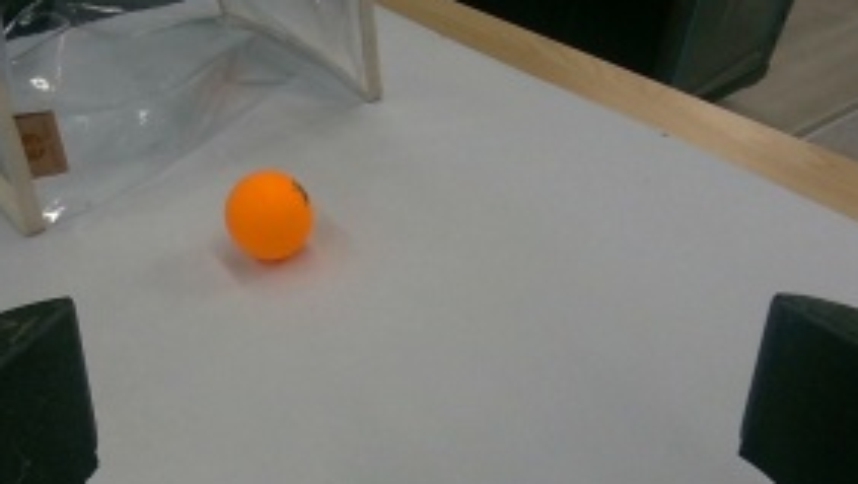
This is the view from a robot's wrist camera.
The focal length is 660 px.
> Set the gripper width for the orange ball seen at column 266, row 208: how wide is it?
1.5 in.
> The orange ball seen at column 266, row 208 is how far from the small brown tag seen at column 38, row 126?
4.7 in.
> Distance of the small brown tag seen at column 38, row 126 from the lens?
12.1 in.
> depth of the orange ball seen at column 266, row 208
11.5 in.
